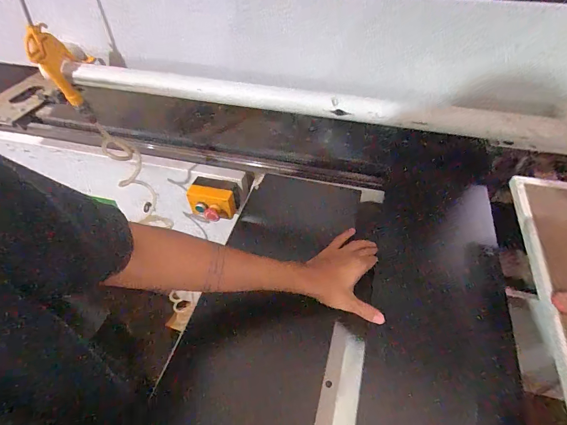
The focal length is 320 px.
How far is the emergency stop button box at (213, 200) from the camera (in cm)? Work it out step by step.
Edges: (187, 198), (240, 198)
Real size ≈ 13.1 cm
Apparent size = 240 − 187 = 53 px
Depth = focal length × real size / apparent size = 320 × 13.1 / 53 = 79.1 cm
